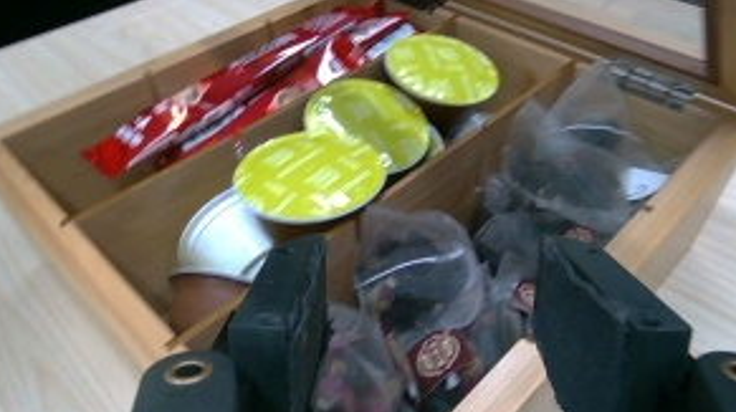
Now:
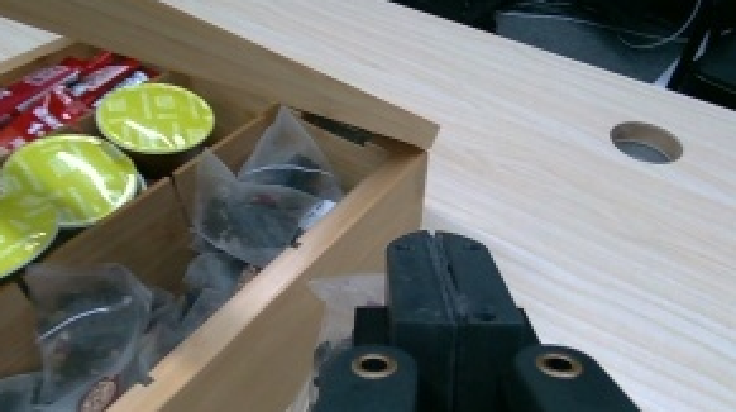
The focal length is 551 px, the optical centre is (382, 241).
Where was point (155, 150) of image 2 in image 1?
[448, 101]
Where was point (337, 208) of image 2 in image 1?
[678, 173]
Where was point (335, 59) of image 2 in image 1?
hidden
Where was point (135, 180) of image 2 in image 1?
[429, 130]
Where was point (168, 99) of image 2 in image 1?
[451, 52]
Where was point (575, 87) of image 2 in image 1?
out of view
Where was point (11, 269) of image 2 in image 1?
[355, 206]
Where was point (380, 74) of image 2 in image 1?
hidden
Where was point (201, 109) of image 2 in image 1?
[484, 64]
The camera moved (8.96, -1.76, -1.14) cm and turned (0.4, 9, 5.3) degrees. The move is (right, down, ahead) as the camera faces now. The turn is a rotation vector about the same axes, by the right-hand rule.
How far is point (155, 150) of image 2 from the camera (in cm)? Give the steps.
In image 1: (448, 101)
Lens distortion: small
With the camera's turn undone = (448, 101) rotated by (-0.4, -9, -5.3) degrees = (348, 104)
Shift in x = 348 - 155 = 193 px
Pixels from centre = 348 - 382 = -34 px
Depth = (focal length * move right - pixels from centre * move ahead) / shift = (551 * 8.96 - (-34) * (-1.14)) / 193 = (4936.96 - 38.76) / 193 = 4898.2 / 193 = 25.4 cm
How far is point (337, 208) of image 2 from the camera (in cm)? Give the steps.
In image 1: (678, 173)
Lens distortion: small
With the camera's turn undone = (678, 173) rotated by (-0.4, -9, -5.3) degrees = (568, 160)
Shift in x = 568 - 337 = 231 px
Pixels from centre = 568 - 382 = 186 px
Depth = (focal length * move right - pixels from centre * move ahead) / shift = (551 * 8.96 - 186 * (-1.14)) / 231 = (4936.96 - (-212.04)) / 231 = 5149 / 231 = 22.3 cm
